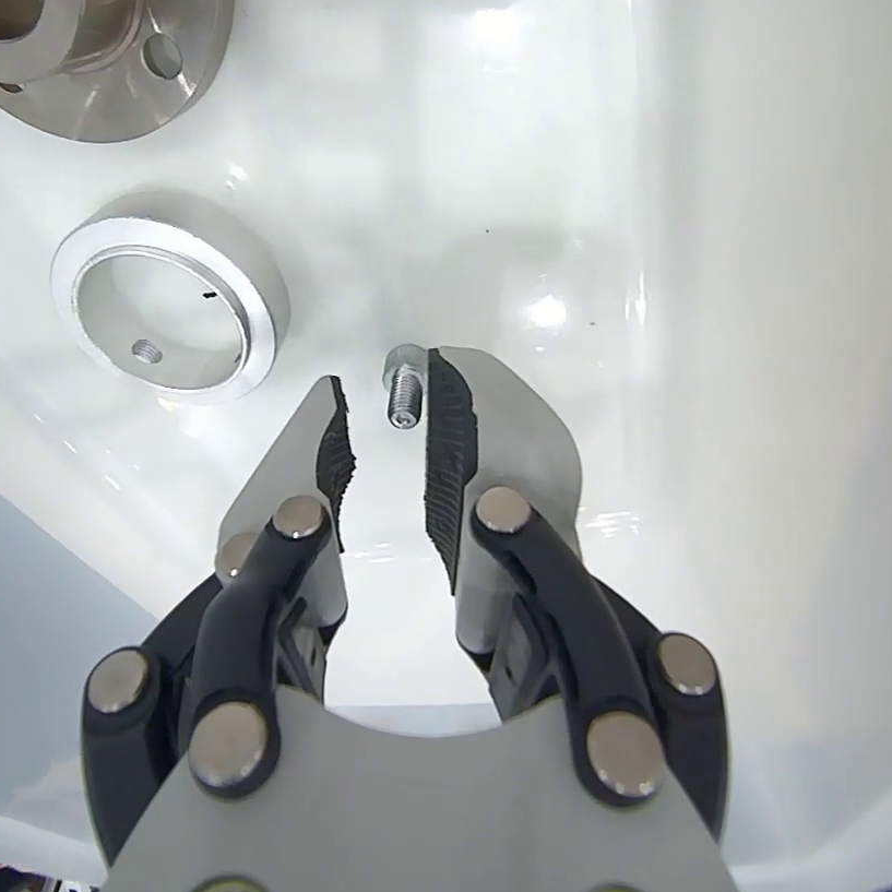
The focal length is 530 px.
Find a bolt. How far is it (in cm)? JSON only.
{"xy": [404, 391], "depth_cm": 12.6}
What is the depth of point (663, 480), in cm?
15.8
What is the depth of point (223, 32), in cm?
8.6
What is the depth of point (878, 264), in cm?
10.7
